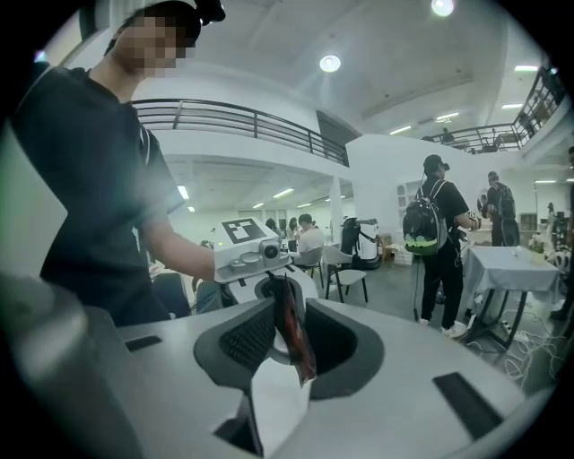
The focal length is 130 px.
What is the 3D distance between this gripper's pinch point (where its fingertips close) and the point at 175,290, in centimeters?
154.6

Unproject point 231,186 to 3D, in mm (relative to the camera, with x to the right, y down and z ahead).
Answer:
(-1912, -1497, 4317)

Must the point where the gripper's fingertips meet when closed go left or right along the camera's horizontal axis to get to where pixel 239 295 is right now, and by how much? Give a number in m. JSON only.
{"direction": "left", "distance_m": 0.046}

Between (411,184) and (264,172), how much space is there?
13.299 feet

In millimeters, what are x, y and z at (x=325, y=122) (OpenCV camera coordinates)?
(1580, -4623, 4777)

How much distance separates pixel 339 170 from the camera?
13.010ft

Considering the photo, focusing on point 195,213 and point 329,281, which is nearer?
point 329,281

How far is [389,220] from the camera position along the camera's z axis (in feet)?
10.747

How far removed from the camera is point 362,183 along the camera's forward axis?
390.9 cm

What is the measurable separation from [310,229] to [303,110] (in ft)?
14.006

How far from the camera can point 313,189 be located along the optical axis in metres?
5.645

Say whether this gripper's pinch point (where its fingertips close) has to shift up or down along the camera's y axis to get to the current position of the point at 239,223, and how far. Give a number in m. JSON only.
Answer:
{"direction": "up", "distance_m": 0.065}

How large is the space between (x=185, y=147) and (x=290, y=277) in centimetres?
297.9

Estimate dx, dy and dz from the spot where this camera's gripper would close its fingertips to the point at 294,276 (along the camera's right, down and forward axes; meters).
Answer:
(0.016, 0.008, 0.068)

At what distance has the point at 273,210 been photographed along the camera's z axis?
271.43 inches

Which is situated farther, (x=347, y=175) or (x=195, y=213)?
(x=195, y=213)

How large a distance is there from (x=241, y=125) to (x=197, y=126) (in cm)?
96.5

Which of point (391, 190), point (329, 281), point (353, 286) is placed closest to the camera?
point (329, 281)

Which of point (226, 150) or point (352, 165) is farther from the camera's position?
point (352, 165)

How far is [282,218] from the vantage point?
22.628 ft

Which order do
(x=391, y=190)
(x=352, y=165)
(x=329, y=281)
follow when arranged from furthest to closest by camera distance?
(x=352, y=165) > (x=391, y=190) > (x=329, y=281)

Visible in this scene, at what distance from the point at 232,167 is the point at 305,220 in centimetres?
237.6

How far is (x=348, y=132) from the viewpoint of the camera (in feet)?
17.463

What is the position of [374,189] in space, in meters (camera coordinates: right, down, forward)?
(2.609, -1.246, 3.610)

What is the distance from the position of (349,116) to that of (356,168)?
3107 millimetres

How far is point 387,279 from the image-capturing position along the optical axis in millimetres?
2193

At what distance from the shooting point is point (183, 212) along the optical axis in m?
4.863
